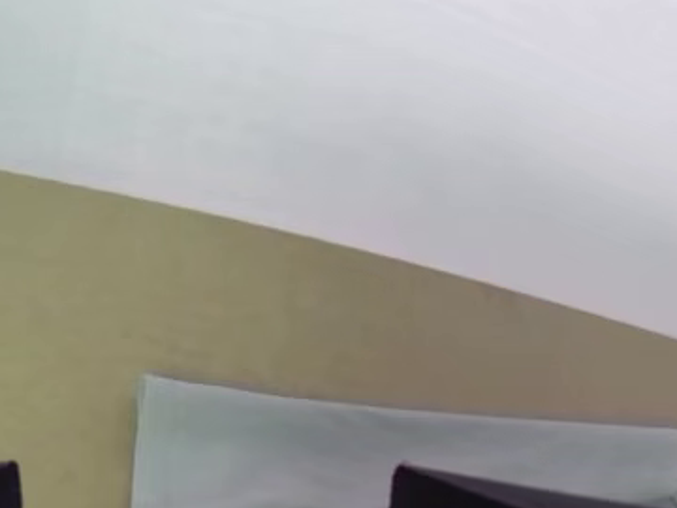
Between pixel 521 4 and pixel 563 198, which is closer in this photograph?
pixel 521 4

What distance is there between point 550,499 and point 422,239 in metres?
0.502

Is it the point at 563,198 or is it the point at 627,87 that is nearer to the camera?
the point at 627,87

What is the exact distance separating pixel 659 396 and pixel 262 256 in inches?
16.40

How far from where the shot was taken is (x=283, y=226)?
0.542 meters

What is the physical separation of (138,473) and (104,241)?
183 mm

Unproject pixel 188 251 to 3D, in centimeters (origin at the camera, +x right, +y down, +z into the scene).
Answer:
(-10.8, -0.2, 46.4)

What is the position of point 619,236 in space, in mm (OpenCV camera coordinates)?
(285, -23, 613)

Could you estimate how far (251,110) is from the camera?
1.545 ft

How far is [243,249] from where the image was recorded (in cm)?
49.1

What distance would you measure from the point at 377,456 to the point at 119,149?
291 mm

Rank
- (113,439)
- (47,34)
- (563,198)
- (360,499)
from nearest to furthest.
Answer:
(113,439), (360,499), (47,34), (563,198)

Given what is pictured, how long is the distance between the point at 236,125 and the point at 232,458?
0.248 metres

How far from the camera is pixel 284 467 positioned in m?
0.357

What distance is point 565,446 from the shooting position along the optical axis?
18.41 inches

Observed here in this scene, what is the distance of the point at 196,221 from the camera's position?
0.494m

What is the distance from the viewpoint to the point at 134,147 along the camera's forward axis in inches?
18.57

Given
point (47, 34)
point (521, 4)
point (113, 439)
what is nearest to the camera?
point (113, 439)

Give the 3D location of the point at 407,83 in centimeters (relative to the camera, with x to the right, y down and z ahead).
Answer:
(5.4, -12.7, 47.8)

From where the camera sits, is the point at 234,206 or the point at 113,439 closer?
the point at 113,439

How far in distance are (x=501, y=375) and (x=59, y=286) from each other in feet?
1.106

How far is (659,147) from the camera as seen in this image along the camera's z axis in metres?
0.551

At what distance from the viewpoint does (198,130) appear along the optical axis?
1.553 ft
